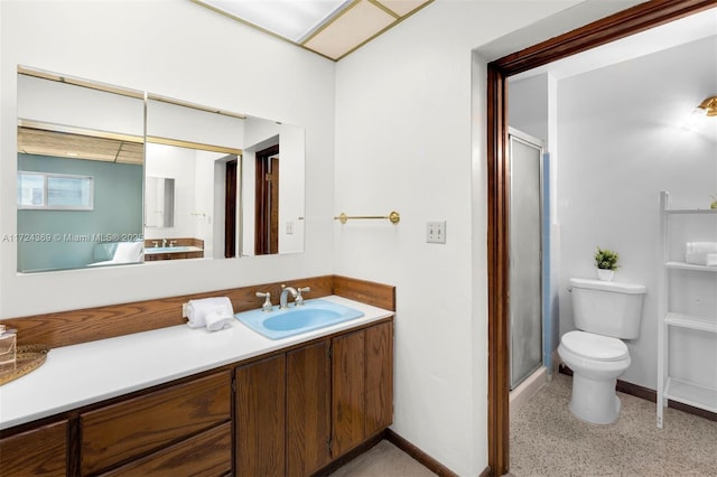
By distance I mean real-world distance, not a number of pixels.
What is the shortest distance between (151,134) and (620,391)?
3.50 m

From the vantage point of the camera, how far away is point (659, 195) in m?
2.22

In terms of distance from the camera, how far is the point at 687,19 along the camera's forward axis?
188 centimetres

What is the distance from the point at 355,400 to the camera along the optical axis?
5.41 ft

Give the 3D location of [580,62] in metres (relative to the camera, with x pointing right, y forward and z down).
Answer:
(1.65, 2.39, -1.31)

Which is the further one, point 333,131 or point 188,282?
point 333,131

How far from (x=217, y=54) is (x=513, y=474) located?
2.66 m

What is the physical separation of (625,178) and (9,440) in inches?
135

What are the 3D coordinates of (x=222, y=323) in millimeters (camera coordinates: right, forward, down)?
(-643, 1525, 399)

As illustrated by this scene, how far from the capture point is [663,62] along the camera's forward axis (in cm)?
222

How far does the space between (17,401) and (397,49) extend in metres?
2.14

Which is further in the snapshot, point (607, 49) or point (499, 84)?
point (607, 49)

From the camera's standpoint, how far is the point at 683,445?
1.83 m

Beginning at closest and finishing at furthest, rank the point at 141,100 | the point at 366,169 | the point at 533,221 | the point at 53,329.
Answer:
the point at 53,329, the point at 141,100, the point at 366,169, the point at 533,221

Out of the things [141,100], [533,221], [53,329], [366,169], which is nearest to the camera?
[53,329]

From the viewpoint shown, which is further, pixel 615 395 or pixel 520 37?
pixel 615 395

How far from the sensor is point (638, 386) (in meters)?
2.36

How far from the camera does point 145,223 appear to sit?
1.53 m

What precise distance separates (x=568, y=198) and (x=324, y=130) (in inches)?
81.9

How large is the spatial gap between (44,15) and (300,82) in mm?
1183

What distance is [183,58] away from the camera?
1.62 m

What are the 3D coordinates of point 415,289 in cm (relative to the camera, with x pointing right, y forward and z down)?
(31, 176, 28)

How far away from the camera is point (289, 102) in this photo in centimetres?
202
